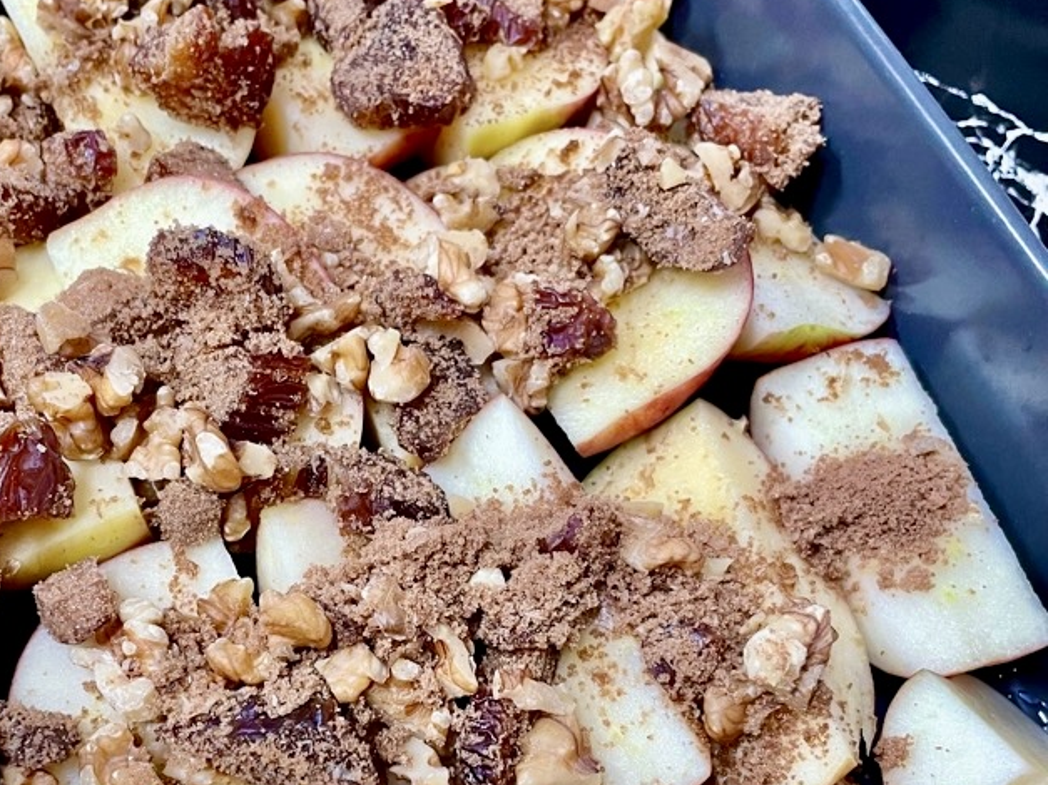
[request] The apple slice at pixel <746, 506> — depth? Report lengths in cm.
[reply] The camera is 26.9 cm from the apple slice at pixel <746, 506>.
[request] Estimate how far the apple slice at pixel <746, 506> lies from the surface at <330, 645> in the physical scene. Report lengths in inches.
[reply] Just about 2.8 in.
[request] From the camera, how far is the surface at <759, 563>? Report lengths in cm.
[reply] About 26.4 cm.
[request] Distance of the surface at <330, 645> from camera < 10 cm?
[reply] No.
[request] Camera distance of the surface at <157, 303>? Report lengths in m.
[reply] Roughly 0.259 m from the viewpoint.
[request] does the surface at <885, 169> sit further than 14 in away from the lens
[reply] No.
